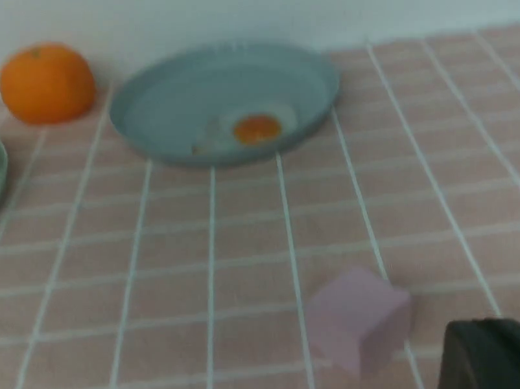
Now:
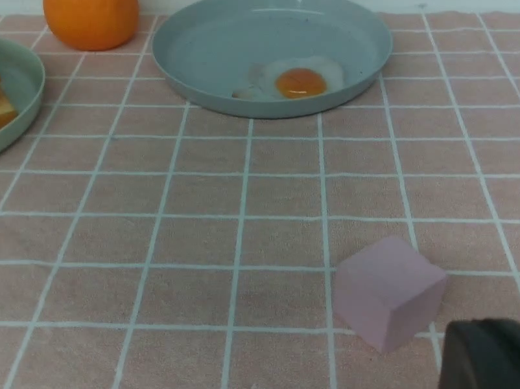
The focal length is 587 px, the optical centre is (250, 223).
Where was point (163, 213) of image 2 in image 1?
[134, 274]
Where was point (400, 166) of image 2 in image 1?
[360, 193]
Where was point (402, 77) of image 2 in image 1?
[354, 107]
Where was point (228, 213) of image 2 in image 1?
[198, 264]
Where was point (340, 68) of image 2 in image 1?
[292, 109]
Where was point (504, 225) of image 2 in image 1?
[466, 236]
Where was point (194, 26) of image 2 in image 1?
[149, 88]
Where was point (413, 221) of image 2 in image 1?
[378, 245]
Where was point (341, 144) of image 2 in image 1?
[301, 180]
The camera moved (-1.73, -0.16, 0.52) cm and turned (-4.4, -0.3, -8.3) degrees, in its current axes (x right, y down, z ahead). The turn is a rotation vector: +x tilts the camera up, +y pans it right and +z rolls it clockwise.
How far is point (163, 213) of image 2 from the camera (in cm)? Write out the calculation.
Same point in image 1: (134, 274)
Lens distortion: small
Without the rotation = (134, 274) rotated by (4.4, 0.3, 8.3) degrees = (135, 212)
Disparity in x = 135 - 163 = -28 px
Pixels from centre = 135 - 250 = -115 px
Depth = (focal length * move right - pixels from centre * move ahead) / disparity = (587 * (-1.73) - (-115) * 0.52) / (-28) = (-1015.51 - (-59.8)) / (-28) = -955.71 / (-28) = 34.1 cm
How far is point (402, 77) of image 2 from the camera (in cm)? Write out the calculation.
Same point in image 1: (354, 107)
Lens distortion: small
Without the rotation = (354, 107) rotated by (4.4, 0.3, 8.3) degrees = (378, 76)
Disparity in x = 378 - 402 = -24 px
Pixels from centre = 378 - 250 = 128 px
Depth = (focal length * move right - pixels from centre * move ahead) / disparity = (587 * (-1.73) - 128 * 0.52) / (-24) = (-1015.51 - 66.56) / (-24) = -1082.07 / (-24) = 45.1 cm
